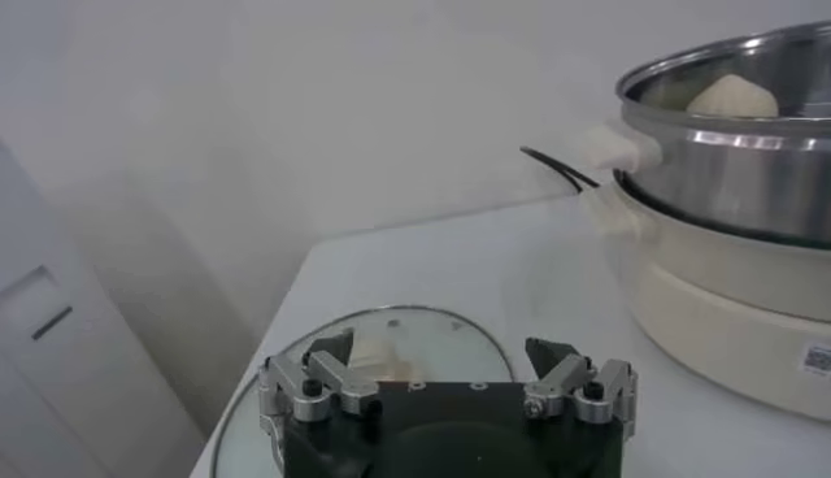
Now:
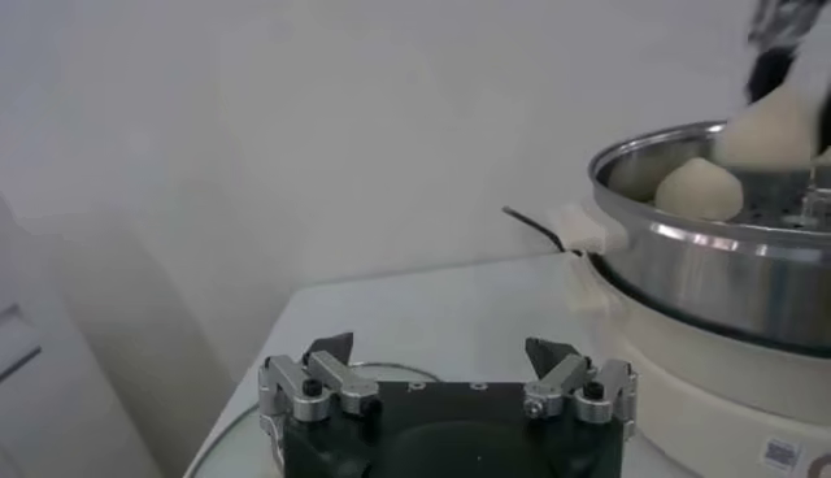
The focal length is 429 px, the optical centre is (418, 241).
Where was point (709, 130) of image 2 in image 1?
[744, 46]
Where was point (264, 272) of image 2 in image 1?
[280, 227]
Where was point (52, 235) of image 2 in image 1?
[69, 199]
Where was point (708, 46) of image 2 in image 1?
out of view
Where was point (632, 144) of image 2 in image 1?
[662, 65]
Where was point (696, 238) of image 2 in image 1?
[737, 140]
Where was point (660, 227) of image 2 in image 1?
[697, 135]
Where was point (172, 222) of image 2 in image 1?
[185, 180]
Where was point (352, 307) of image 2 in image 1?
[370, 256]
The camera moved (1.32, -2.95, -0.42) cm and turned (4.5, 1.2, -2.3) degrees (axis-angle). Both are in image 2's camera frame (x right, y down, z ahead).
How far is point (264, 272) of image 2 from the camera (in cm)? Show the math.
Same point in image 1: (280, 227)
Lens distortion: small
Without the rotation = (280, 227) rotated by (-4.5, -1.2, 2.3) degrees = (270, 255)
Disparity in y = 255 - 272 = -17 px
Pixels from centre = 255 - 241 = 14 px
Depth = (focal length * move down - pixels from centre * move ahead) / disparity = (429 * (-2.95) - 14 * (-0.42)) / (-17) = (-1265.55 - (-5.88)) / (-17) = -1259.67 / (-17) = 74.1 cm
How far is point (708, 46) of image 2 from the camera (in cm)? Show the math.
Same point in image 1: out of view, so can't triangulate
Estimated depth ~ 57.7 cm
